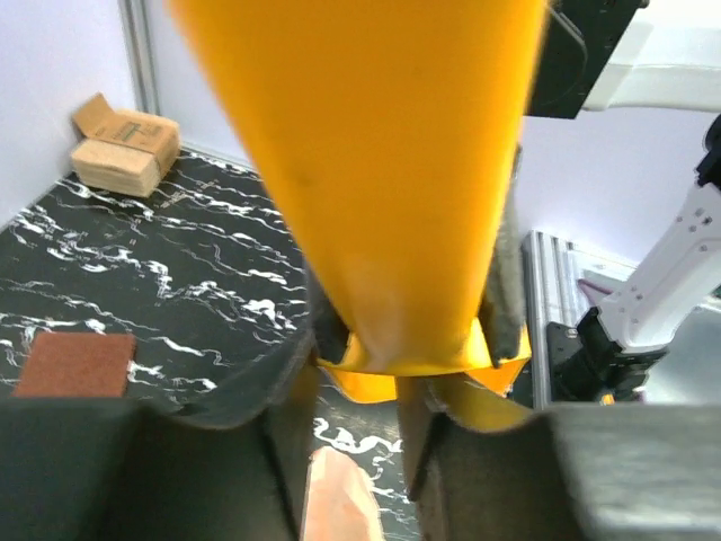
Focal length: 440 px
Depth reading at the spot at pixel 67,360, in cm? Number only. 46.8
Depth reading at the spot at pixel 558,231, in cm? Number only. 81.0
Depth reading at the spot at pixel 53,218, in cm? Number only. 59.8
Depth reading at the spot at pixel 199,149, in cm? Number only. 76.3
